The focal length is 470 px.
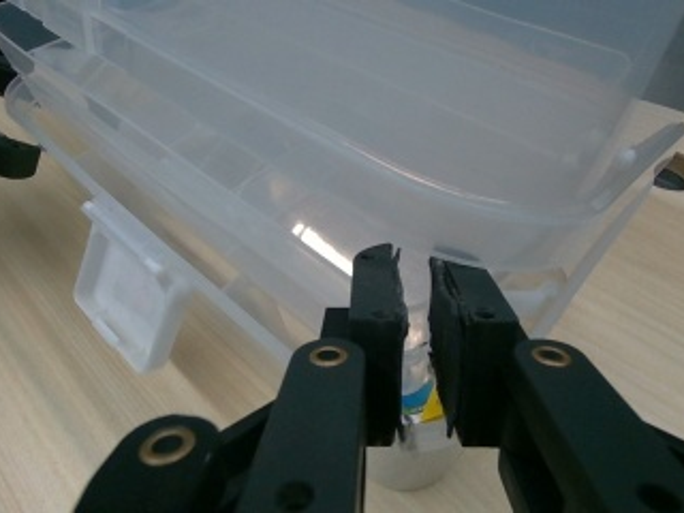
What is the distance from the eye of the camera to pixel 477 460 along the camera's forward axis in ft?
0.742

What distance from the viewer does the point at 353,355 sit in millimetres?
71

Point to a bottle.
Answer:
[417, 402]

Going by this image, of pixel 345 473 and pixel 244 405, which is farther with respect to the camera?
pixel 244 405

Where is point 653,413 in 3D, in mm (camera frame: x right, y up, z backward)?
(163, -83, -232)

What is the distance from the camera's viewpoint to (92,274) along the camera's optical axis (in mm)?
232

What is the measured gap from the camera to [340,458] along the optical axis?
5.2cm

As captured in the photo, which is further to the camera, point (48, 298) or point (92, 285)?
point (48, 298)

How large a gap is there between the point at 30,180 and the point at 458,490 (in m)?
0.392

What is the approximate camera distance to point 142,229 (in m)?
0.195

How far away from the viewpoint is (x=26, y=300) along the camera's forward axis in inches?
12.34

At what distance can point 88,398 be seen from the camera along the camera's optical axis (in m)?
0.266

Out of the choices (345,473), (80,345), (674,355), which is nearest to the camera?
(345,473)

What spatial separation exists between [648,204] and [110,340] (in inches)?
13.94

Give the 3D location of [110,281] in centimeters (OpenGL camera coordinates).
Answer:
(-10.9, -1.2, -22.7)

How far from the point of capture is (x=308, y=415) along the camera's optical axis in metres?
0.059

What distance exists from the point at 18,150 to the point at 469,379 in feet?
0.921

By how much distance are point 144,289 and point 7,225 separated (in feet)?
0.734
